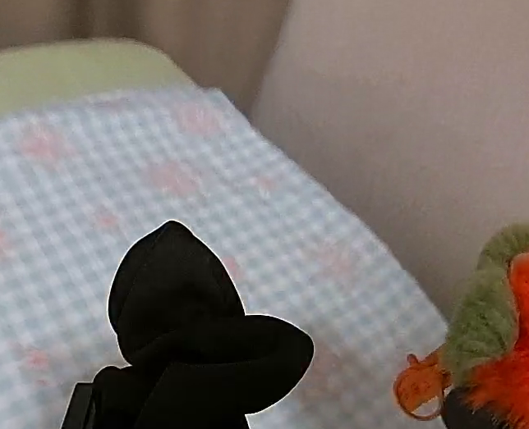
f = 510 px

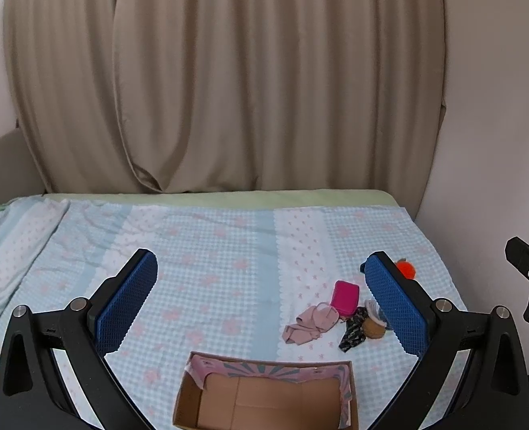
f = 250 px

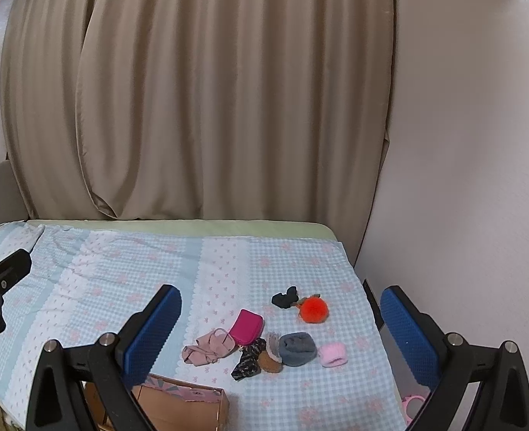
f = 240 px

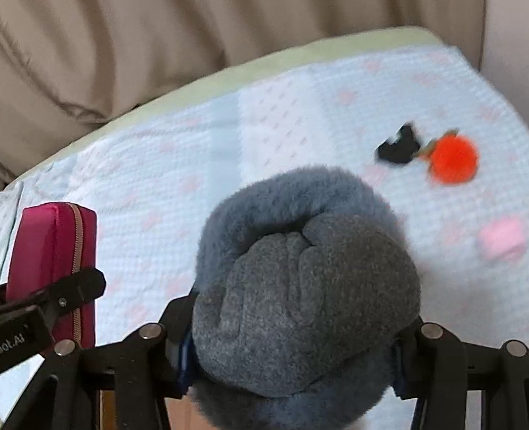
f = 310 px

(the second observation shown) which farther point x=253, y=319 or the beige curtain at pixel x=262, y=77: The beige curtain at pixel x=262, y=77
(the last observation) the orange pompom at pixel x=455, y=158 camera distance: 37.5 cm
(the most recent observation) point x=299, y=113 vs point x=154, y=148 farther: Point x=154, y=148
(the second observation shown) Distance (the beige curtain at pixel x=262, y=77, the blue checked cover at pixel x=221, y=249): 68.2 cm
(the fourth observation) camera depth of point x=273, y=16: 70.2 cm
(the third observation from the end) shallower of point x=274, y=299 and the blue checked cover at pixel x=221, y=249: Point x=274, y=299
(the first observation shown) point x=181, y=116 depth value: 47.9 cm
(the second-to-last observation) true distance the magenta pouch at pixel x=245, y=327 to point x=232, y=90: 84.4 cm
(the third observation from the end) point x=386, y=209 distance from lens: 97.4 cm
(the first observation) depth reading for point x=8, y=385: 25.3 cm
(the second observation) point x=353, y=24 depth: 72.0 cm
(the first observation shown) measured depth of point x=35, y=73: 46.2 cm
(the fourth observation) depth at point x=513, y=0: 36.9 cm
